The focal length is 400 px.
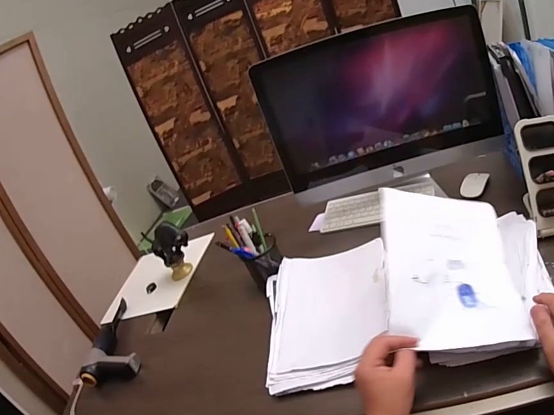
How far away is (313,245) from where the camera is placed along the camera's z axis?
0.882 m

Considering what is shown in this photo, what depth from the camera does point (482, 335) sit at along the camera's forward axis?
454mm

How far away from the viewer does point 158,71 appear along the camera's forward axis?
2654 mm

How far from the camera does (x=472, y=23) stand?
28.32 inches

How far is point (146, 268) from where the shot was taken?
1195 millimetres

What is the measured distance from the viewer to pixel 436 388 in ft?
1.552

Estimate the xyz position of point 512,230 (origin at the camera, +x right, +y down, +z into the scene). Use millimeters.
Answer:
(430, 36, 635)

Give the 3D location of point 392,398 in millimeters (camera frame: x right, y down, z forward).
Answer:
(134, 232, 424)

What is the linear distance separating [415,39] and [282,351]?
698 mm

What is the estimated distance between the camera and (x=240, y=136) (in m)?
2.868

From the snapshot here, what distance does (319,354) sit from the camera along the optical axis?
1.982 ft

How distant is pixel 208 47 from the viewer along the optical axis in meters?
2.567

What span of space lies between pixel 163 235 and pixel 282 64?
528mm

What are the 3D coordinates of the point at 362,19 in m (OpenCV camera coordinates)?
(0.451, -1.157, 2.168)

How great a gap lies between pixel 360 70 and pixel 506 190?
45.4 cm

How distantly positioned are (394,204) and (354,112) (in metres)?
0.314
